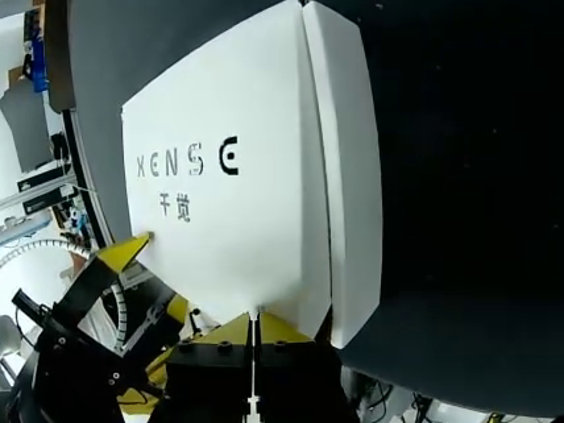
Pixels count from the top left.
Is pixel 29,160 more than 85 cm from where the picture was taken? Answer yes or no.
yes
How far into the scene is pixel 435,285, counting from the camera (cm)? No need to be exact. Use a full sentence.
The camera is separated from pixel 435,285 by 11 cm.
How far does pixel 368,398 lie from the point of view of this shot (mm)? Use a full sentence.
From the lens, pixel 368,398 is about 896 mm away.
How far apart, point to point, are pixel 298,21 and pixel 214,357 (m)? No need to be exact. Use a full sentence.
Between pixel 298,21 and pixel 214,357, the distance is 0.11 m.
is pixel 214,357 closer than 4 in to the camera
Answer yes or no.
yes
